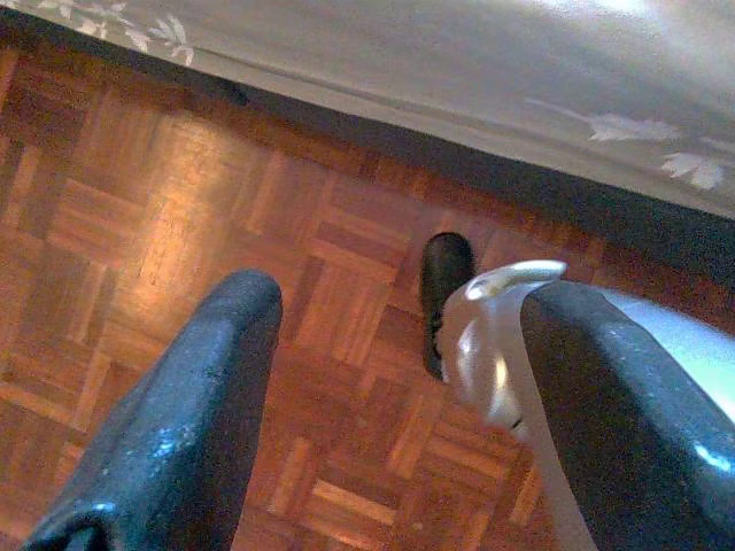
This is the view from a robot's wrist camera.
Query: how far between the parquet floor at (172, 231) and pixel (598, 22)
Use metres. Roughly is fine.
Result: 0.61 m
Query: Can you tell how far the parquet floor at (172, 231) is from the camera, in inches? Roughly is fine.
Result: 27 in
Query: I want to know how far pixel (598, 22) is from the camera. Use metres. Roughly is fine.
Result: 0.23 m
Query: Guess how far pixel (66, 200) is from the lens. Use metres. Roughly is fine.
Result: 0.70 m
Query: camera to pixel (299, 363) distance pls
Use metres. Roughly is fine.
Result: 0.70 m
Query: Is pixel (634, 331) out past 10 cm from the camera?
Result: no
